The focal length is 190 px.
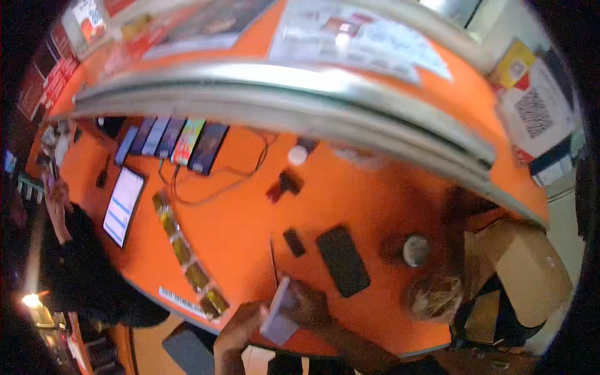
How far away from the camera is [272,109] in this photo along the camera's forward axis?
0.569 ft

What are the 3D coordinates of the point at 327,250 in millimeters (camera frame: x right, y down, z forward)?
(69, 137, 433)

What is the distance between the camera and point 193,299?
0.370 metres

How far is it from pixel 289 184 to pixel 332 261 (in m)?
0.211

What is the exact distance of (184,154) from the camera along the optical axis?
18.65 inches

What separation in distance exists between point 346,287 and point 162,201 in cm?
52.2

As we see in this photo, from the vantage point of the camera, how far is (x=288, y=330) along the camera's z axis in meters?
0.325

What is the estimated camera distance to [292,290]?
0.382 meters

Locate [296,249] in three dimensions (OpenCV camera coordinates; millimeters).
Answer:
(-2, 133, 431)

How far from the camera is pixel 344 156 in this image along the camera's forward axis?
47.0cm

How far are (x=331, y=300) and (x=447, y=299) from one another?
26.7cm

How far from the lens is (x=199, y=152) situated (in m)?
0.480

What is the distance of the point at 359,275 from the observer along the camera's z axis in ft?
1.324

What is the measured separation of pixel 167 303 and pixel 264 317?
34.9cm

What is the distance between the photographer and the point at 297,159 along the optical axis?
0.479 metres

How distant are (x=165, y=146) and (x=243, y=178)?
0.291 m

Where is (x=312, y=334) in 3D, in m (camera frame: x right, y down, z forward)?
(0.031, 0.311, 0.333)
